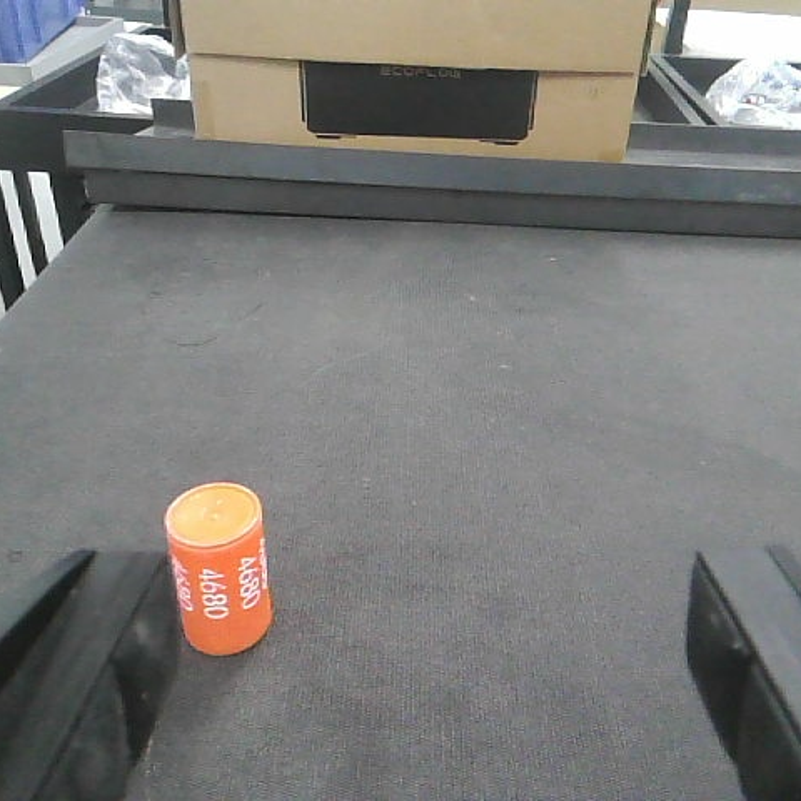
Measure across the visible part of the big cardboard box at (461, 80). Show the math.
Physical span: about 45.0 cm
Edges: (192, 80), (636, 80)
Span in pixels = 636 - 192 = 444 px
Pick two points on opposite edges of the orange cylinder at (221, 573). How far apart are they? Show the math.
Physical span: about 8.5 cm
Edges: (209, 485), (233, 653)
Span in pixels = sqrt((233 - 209)^2 + (653 - 485)^2) = 170 px
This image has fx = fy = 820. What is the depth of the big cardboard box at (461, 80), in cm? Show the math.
Depth = focal length * physical span / span in pixels = 820 * 45.0 / 444 = 83.1 cm
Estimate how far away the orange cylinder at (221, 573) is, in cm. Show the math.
Depth = focal length * physical span / span in pixels = 820 * 8.5 / 170 = 41.0 cm
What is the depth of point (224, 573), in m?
0.382
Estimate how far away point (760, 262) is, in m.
0.840
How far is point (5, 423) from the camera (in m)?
0.571
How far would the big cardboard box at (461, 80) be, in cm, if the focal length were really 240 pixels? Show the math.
Depth = focal length * physical span / span in pixels = 240 * 45.0 / 444 = 24.3 cm
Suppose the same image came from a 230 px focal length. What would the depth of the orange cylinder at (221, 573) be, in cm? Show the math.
Depth = focal length * physical span / span in pixels = 230 * 8.5 / 170 = 11.5 cm
